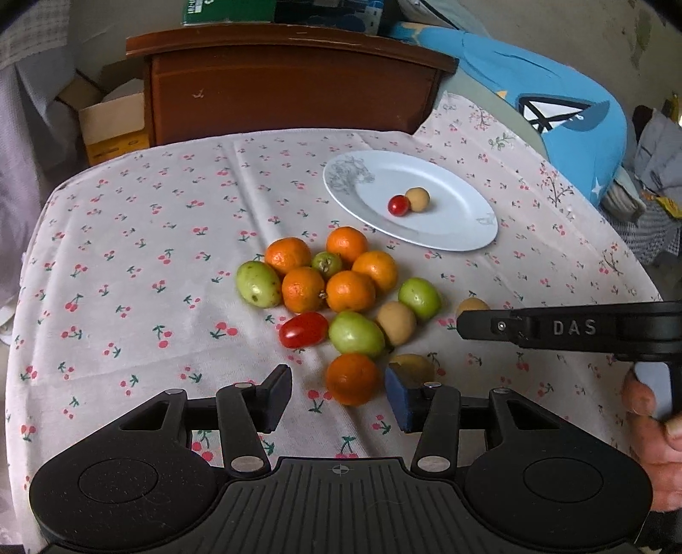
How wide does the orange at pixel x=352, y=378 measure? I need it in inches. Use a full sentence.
The width of the orange at pixel x=352, y=378 is 1.2 in.
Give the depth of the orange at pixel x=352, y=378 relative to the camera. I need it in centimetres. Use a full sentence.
The orange at pixel x=352, y=378 lies at roughly 16.6 cm from the camera.
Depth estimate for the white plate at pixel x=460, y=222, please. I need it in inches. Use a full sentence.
Looking through the camera, the white plate at pixel x=460, y=222 is about 13.0 in away.
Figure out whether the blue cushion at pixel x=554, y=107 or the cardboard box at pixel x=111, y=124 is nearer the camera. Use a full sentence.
Of the cardboard box at pixel x=111, y=124 and the blue cushion at pixel x=554, y=107, the lower depth value goes to the blue cushion.
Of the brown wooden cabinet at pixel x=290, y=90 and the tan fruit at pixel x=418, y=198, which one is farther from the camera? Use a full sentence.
Of the tan fruit at pixel x=418, y=198 and the brown wooden cabinet at pixel x=290, y=90, the one sitting further away is the brown wooden cabinet.
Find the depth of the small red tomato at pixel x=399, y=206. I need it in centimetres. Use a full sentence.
The small red tomato at pixel x=399, y=206 is at a depth of 30.3 cm.
